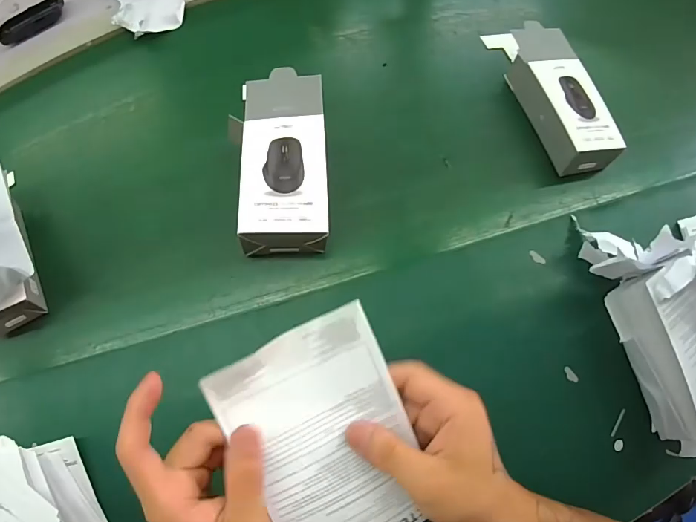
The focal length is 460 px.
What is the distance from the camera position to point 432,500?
22.7 cm

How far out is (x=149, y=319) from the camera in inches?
14.73

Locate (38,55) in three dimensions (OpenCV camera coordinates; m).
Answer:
(-0.402, -0.295, 0.469)

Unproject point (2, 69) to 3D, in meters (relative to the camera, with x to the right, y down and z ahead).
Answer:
(-0.467, -0.289, 0.465)

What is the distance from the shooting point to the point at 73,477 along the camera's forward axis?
31.2 cm

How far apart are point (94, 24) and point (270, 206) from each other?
0.402 metres

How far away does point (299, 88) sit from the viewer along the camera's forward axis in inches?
15.29

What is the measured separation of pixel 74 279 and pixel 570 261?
0.481 meters

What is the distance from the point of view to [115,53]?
465mm

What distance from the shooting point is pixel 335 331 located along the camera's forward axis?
0.836 ft

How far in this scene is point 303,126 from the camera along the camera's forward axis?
0.378 meters

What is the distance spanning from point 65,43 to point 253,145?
1.175 ft

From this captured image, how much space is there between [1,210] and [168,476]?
0.973 feet

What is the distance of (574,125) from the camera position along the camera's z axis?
38.7 centimetres

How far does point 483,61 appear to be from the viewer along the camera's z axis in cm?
46.7

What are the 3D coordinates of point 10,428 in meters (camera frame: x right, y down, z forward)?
(-0.316, 0.159, 0.325)

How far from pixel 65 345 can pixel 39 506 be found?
6.26 inches
